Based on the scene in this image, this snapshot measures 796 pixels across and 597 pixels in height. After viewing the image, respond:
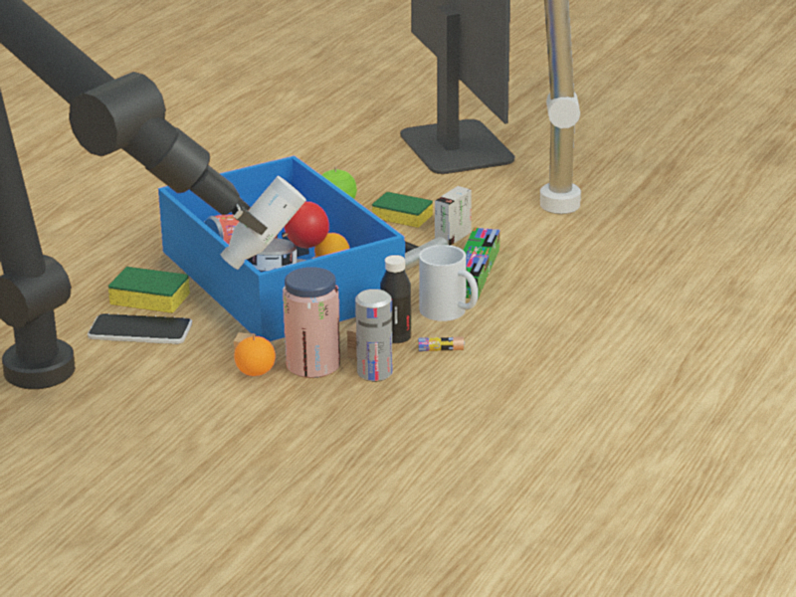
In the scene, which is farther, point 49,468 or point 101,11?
point 101,11

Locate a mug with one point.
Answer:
[444, 283]

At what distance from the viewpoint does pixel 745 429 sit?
2694 mm

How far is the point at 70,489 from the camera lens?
2579mm

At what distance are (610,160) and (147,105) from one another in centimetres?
140.4

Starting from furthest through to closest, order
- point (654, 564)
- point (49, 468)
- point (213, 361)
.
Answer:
point (213, 361), point (49, 468), point (654, 564)

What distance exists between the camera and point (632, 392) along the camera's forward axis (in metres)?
2.789

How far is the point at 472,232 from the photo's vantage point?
3.186 meters

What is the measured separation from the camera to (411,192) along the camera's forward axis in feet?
11.240

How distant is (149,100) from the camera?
2.336 m

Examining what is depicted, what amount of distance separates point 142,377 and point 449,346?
18.56 inches

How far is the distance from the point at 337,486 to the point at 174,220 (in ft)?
2.427

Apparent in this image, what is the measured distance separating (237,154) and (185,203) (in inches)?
16.15

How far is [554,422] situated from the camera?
2.717 m

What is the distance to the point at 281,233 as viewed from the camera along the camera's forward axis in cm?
327.5

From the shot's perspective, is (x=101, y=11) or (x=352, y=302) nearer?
(x=352, y=302)

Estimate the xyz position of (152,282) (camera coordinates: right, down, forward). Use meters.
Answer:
(-0.398, -0.027, 3.045)

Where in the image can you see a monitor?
(474, 62)

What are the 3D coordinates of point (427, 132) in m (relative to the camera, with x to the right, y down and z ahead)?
(0.057, -0.322, 3.646)
